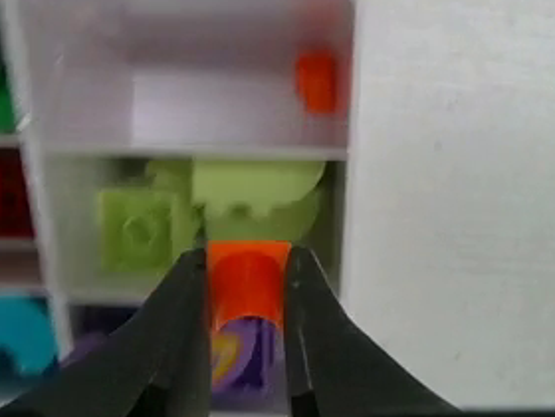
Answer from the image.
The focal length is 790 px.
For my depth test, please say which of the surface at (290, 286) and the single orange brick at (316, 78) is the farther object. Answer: single orange brick at (316, 78)
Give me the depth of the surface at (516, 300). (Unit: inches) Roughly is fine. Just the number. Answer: 14
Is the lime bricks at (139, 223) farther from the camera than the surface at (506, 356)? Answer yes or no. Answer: no
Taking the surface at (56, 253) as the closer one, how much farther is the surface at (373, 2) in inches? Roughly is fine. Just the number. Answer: 3
